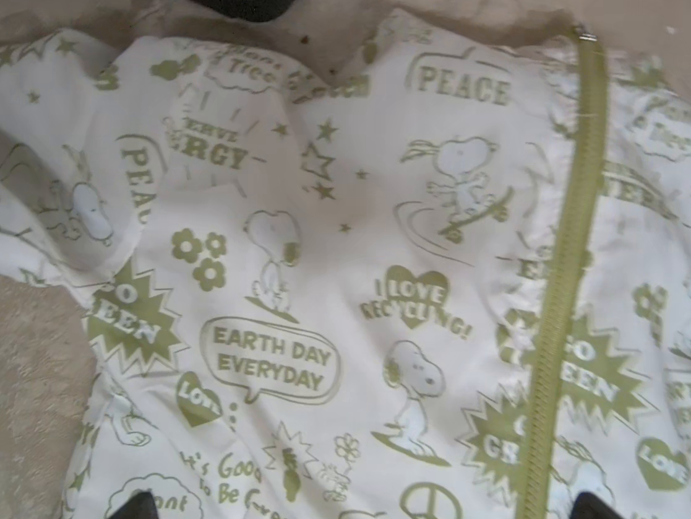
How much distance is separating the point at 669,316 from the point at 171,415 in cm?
27.3

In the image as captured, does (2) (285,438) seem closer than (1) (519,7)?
Yes

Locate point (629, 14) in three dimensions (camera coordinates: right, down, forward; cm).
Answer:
(19.9, -16.0, 29.1)

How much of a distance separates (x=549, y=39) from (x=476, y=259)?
168 mm

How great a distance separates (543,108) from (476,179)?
0.047 meters

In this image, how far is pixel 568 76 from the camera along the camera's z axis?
228 mm

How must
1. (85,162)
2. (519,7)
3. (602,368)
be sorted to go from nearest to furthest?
(602,368)
(85,162)
(519,7)

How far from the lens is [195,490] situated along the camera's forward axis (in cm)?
23.1

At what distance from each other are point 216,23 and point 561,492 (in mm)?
326

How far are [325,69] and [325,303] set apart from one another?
151mm

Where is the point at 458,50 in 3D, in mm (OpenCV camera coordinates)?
(60, -103, 225)

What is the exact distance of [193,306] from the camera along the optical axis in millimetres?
232

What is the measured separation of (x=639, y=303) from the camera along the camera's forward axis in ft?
0.698

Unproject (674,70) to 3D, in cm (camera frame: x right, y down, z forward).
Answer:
(23.1, -12.3, 28.8)

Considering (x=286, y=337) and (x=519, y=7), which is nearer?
(x=286, y=337)

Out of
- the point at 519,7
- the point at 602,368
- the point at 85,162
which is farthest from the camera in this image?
the point at 519,7

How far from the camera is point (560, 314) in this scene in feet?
0.707

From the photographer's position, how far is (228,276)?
22.7 cm

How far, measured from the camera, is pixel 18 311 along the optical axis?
0.814 feet

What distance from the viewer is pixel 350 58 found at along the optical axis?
0.279 m

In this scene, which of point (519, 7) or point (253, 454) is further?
point (519, 7)

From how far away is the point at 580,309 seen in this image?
214 mm

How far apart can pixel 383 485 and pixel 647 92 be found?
9.71 inches
